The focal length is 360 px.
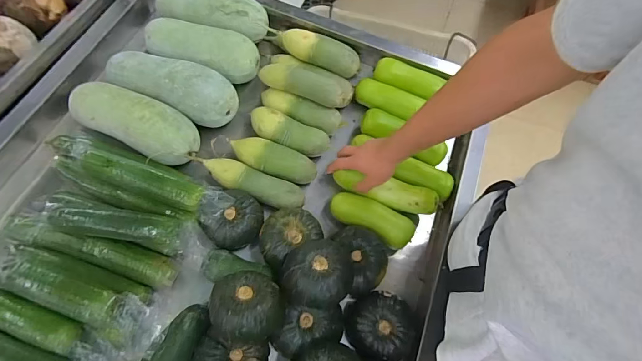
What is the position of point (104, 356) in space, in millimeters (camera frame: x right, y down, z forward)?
(-305, 247, 500)

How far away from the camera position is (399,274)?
671 mm

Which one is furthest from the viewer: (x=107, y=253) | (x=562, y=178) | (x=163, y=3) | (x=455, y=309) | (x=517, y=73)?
(x=163, y=3)

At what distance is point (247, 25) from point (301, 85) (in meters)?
0.19

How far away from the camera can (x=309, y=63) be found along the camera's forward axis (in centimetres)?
76.3

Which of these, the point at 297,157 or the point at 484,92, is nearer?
the point at 484,92

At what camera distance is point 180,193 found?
59.5 cm

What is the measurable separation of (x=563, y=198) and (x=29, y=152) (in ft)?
2.81

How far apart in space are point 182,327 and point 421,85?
0.66m

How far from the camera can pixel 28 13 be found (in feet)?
2.53

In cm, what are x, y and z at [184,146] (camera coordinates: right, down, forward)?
(-25.0, -6.3, 64.8)

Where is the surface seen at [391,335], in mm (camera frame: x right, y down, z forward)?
(111, 245, 562)

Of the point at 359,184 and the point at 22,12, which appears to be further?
the point at 22,12

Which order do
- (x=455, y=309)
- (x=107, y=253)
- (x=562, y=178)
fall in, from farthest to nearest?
(x=107, y=253) → (x=455, y=309) → (x=562, y=178)

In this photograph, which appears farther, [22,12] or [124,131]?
[22,12]

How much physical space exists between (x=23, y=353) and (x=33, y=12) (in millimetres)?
704

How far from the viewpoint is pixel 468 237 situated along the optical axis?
0.48 metres

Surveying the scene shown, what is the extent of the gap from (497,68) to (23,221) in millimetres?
736

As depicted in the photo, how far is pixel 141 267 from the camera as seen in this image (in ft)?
1.91

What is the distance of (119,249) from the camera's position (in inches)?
23.13

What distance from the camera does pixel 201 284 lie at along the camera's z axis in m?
0.64

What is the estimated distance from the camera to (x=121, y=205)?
63.0 centimetres

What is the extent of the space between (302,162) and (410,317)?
1.099ft
